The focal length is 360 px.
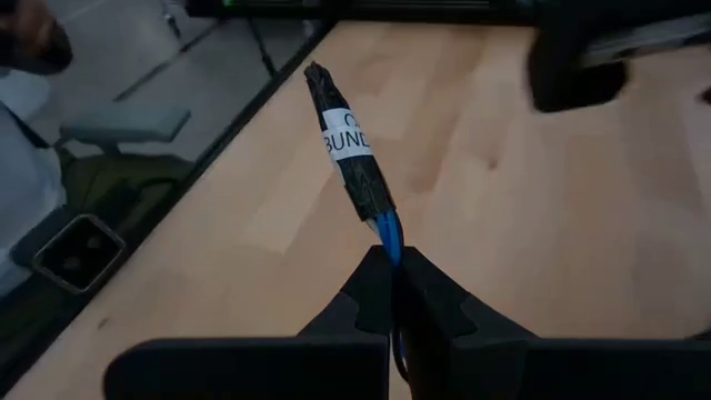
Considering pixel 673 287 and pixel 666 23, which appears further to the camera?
pixel 673 287

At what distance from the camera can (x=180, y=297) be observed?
0.246 meters

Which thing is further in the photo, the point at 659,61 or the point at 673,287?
the point at 659,61

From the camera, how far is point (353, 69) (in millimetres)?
416

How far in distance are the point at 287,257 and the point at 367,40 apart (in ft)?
1.069

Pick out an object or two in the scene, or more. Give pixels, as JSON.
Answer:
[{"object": "cables", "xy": [353, 167]}]

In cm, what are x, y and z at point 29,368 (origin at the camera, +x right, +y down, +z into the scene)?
(-21.2, 10.8, 22.7)

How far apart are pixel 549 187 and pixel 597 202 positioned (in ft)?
0.106

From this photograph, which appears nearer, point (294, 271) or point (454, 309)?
point (454, 309)

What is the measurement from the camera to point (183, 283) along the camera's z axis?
0.830 feet

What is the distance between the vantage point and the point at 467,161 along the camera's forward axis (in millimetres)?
292

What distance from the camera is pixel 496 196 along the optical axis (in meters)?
0.265

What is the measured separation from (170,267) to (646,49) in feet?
0.966

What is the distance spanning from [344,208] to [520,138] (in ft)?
0.527

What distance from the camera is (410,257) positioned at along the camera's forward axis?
95 millimetres

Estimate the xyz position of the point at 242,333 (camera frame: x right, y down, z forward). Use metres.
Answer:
(-0.073, 0.083, 0.222)

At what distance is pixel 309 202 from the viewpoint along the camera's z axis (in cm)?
28.7

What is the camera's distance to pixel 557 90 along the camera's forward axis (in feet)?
0.421
